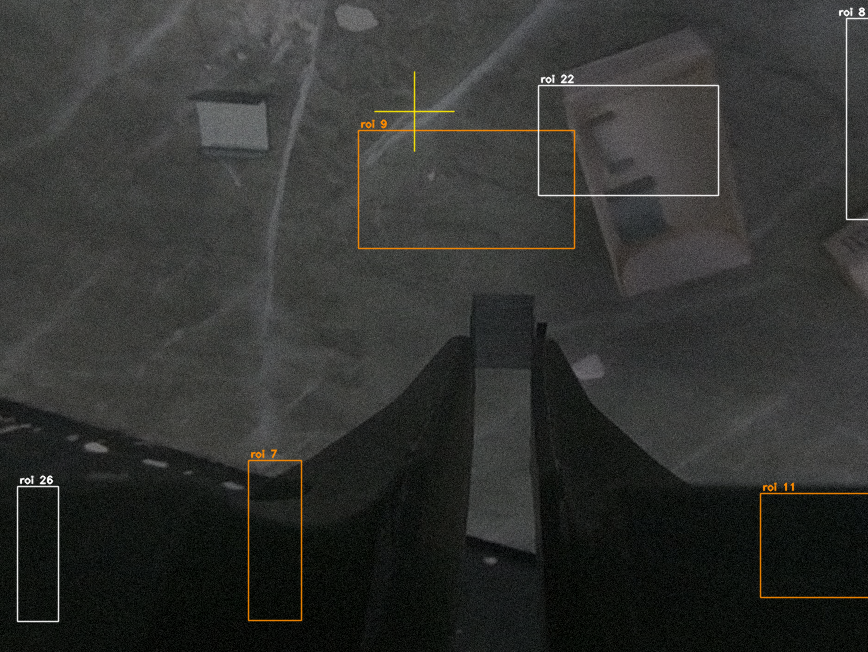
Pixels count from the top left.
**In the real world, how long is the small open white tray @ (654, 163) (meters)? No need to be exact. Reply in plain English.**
The real-world length of the small open white tray @ (654, 163) comes to approximately 0.06 m.

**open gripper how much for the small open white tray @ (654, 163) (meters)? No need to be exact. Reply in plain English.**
The estimated width of the small open white tray @ (654, 163) is 0.03 m.

